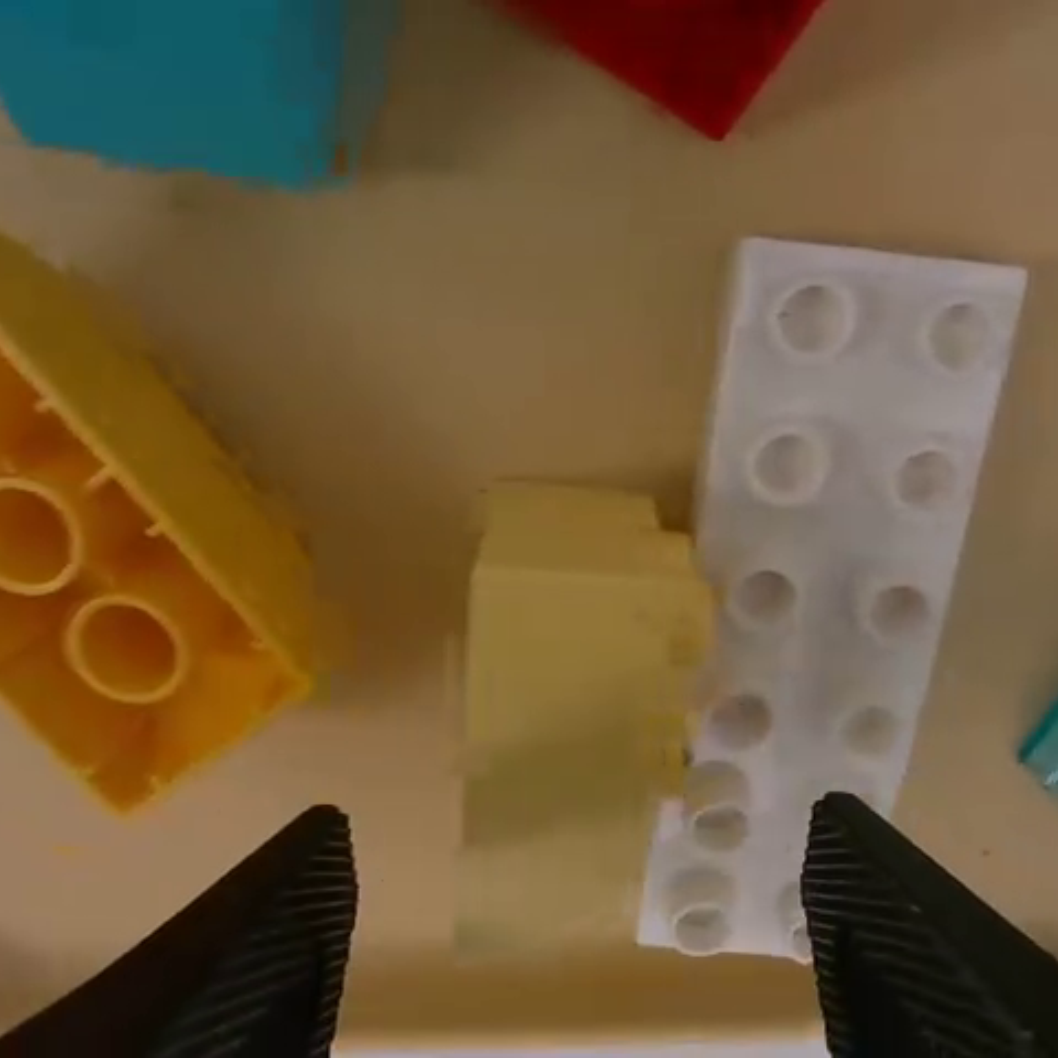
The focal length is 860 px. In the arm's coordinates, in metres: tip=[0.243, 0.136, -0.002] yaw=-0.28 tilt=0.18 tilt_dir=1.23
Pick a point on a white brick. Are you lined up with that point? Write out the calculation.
White brick: at (849, 486)
Going straight down, the gripper lands at: (583, 849)
Offset right in the image ≈ 0.033 m
Offset up in the image ≈ 0.037 m
Image right, in the arm's axes = (cos(yaw), sin(yaw)) = (cos(-0.28), sin(-0.28)) = (0.961, -0.276)
Image up, in the arm's axes = (-sin(yaw), cos(yaw)) = (0.276, 0.961)
Move = offset right × image right + offset up × image up = 0.033 × (0.961, -0.276) + 0.037 × (0.276, 0.961) = (0.042, 0.026) m
New position = tip + move = (0.243, 0.136) + (0.042, 0.026) = (0.285, 0.162) m
Length of the move = √(0.042² + 0.026²) = 0.049 m
Lined up (within 0.02 m)? 0.049 ≥ 0.02, so no
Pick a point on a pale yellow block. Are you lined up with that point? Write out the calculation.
Pale yellow block: at (571, 706)
Going straight down, the gripper lands at: (583, 849)
Offset right in the image ≈ -0.001 m
Offset up in the image ≈ 0.018 m
Image right, in the arm's axes = (cos(yaw), sin(yaw)) = (cos(-0.28), sin(-0.28)) = (0.961, -0.276)
Image up, in the arm's axes = (-sin(yaw), cos(yaw)) = (0.276, 0.961)
Move = offset right × image right + offset up × image up = -0.001 × (0.961, -0.276) + 0.018 × (0.276, 0.961) = (0.004, 0.018) m
New position = tip + move = (0.243, 0.136) + (0.004, 0.018) = (0.247, 0.154) m
Length of the move = √(0.004² + 0.018²) = 0.018 m
Lined up (within 0.02 m)? 0.018 < 0.02, so yes
